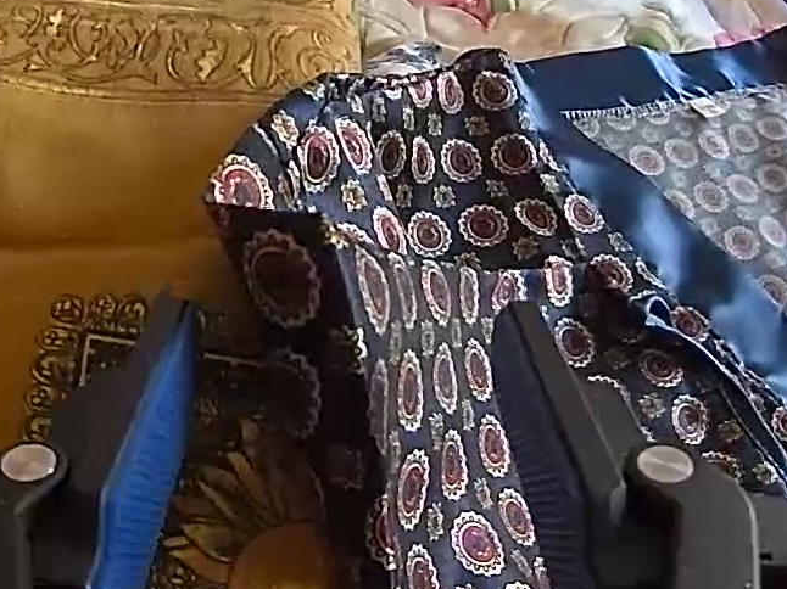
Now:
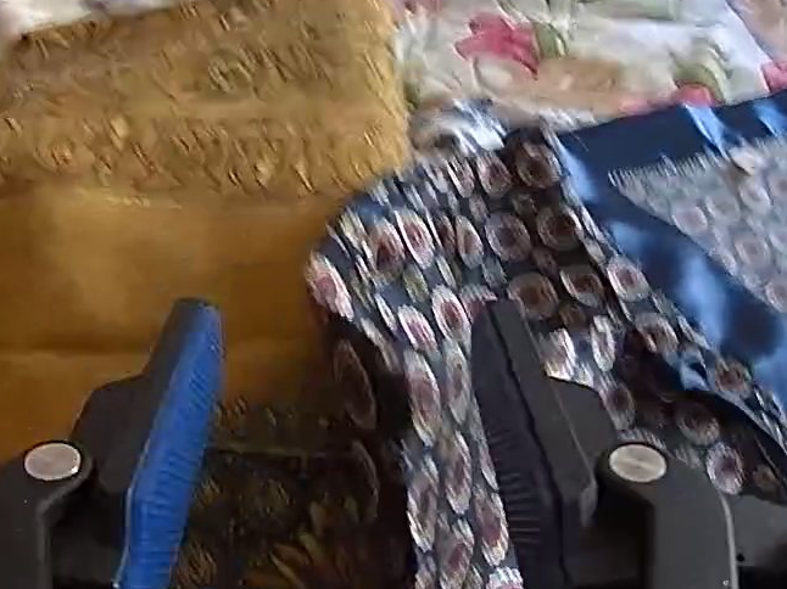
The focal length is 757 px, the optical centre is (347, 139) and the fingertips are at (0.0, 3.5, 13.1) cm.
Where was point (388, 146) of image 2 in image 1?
[337, 52]
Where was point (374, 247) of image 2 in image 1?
[307, 150]
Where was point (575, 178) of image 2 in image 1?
[530, 107]
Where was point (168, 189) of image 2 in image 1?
[101, 79]
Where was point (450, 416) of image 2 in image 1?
[397, 337]
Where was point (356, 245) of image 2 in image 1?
[287, 145]
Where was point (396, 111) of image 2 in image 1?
[347, 21]
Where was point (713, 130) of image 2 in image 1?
[672, 76]
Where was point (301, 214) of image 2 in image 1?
[240, 112]
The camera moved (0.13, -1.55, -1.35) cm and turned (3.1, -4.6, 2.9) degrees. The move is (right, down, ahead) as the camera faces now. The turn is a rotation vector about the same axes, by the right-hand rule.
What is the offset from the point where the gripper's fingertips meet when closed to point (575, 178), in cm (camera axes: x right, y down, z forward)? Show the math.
Match in image 1: (530, 107)
Lens distortion: small
Corrected for the turn = (530, 107) rotated by (-3.1, 4.6, -2.9) degrees = (595, 137)
Parallax in y = 137 − 178 = -41 px
Pixels from centre = 137 − 139 = -2 px
Depth = (focal length × move down − pixels from centre × move ahead) ÷ parallax = (757 × (-1.55) − (-2) × (-1.35)) ÷ (-41) = (-1173.35 − 2.7) ÷ (-41) = -1176.05 ÷ (-41) = 28.7 cm
Right of the camera ≈ 9.0 cm
Down from the camera ≈ 1.5 cm
From the fingertips = (right, down, depth) − fingertips = (9.0, 1.5, 28.7) − (0.0, 3.5, 13.1) = (9.0, -2.0, 15.6) cm
Is that point where the fingertips would close? no
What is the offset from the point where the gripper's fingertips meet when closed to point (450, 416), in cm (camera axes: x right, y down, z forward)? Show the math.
Match in image 1: (397, 337)
Lens distortion: too large to triangulate
Depth by eye ≈ 15.7 cm
Right of the camera ≈ 2.3 cm
Down from the camera ≈ 6.1 cm
From the fingertips = (right, down, depth) − fingertips = (2.3, 6.1, 15.7) − (0.0, 3.5, 13.1) = (2.3, 2.6, 2.6) cm
Is that point where the fingertips would close? no
